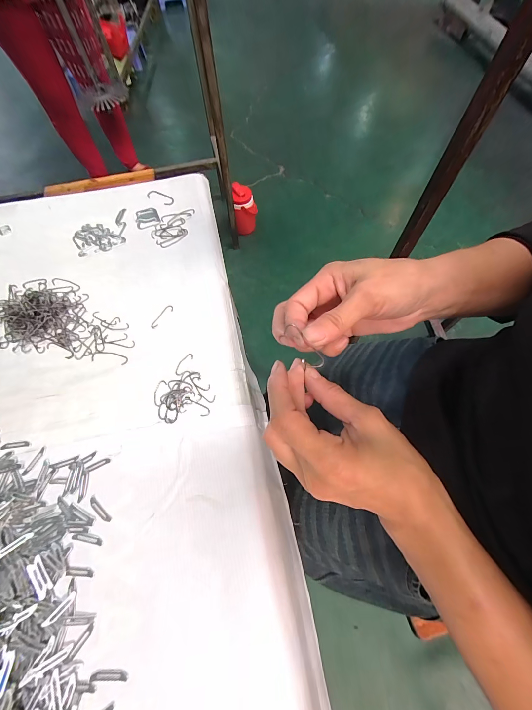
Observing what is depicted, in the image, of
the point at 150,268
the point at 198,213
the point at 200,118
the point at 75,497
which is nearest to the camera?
the point at 75,497

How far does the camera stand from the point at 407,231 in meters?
0.649

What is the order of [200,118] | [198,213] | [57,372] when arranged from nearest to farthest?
[57,372] → [198,213] → [200,118]

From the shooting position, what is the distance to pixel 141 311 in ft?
1.306

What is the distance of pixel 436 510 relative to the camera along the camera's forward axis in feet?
0.583

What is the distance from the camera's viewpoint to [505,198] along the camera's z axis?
1739 mm

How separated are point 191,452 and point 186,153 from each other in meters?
1.895

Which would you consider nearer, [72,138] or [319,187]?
[72,138]

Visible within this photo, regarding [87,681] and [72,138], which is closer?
[87,681]

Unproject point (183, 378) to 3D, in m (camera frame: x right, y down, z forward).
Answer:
(-0.103, 0.030, 0.362)

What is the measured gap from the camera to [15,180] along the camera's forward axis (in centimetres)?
122.7

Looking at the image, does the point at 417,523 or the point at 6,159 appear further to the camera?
the point at 6,159

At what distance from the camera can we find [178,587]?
0.274 meters

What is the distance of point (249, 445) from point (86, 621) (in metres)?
0.216

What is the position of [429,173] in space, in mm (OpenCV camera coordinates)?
(1164, -1290, 2051)

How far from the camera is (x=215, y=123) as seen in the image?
89.4cm

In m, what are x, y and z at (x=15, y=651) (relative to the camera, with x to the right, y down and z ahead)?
(-0.216, 0.255, 0.248)

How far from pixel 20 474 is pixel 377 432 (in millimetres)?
373

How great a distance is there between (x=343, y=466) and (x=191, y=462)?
0.695 ft

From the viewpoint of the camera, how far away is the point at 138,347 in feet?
1.248

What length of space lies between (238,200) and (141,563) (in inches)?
53.70

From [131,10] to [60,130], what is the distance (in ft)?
2.575

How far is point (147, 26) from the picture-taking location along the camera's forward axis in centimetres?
126.5
